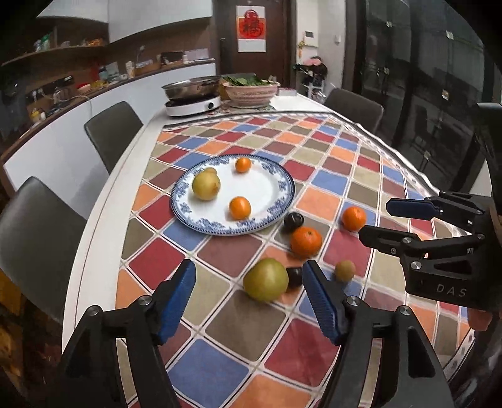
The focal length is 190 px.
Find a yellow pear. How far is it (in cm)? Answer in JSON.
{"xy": [206, 186], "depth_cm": 29.7}
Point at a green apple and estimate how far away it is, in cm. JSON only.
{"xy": [266, 279], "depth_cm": 18.0}
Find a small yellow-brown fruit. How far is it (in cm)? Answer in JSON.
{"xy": [345, 271], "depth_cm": 20.5}
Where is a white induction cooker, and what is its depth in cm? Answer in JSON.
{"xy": [192, 108], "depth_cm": 65.1}
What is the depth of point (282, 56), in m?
1.778
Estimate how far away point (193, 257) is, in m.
0.250
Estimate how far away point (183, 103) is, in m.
0.664
